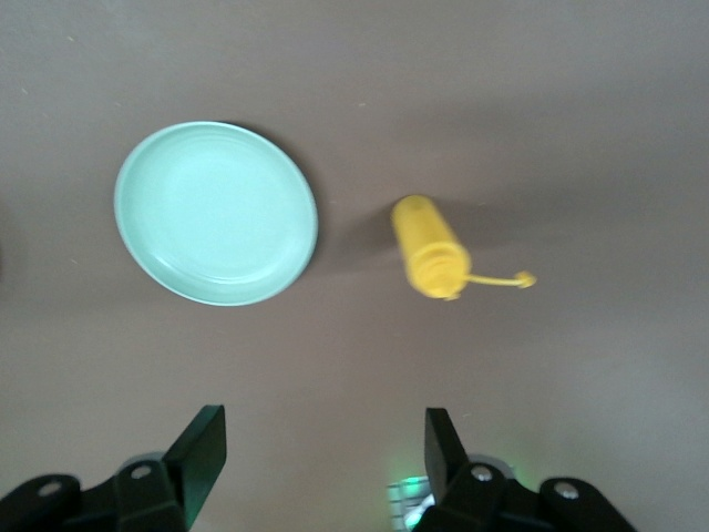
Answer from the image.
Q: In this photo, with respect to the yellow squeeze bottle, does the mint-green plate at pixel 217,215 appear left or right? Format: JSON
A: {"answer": "left"}
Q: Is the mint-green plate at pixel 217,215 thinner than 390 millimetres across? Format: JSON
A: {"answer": true}
